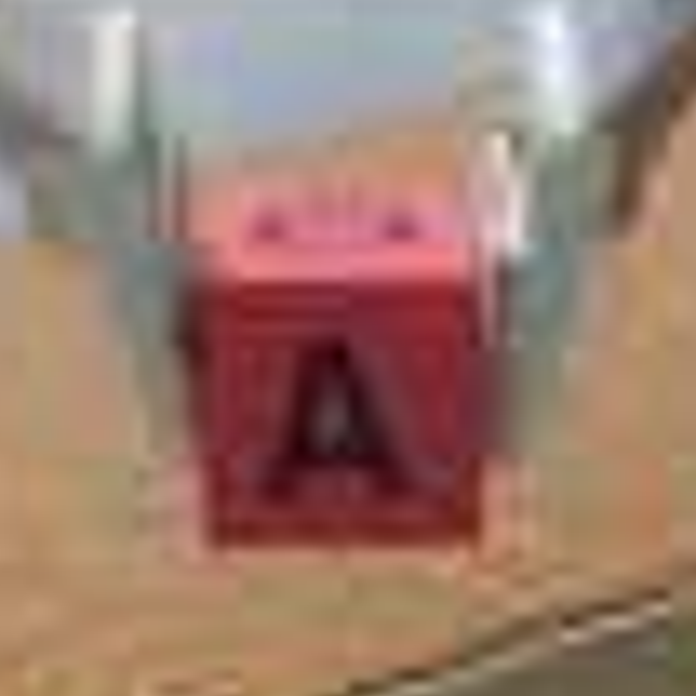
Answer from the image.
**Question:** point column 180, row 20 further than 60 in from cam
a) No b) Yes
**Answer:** a) No

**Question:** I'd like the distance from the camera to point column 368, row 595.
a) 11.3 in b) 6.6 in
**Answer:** a) 11.3 in

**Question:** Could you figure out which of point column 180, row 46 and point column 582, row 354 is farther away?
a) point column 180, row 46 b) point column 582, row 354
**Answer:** a) point column 180, row 46

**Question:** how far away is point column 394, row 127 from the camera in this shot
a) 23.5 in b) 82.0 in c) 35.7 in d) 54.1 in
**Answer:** a) 23.5 in

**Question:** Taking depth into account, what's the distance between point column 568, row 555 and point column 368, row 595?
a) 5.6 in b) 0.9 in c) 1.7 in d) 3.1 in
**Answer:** c) 1.7 in

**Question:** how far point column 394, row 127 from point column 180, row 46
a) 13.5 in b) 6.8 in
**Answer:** a) 13.5 in

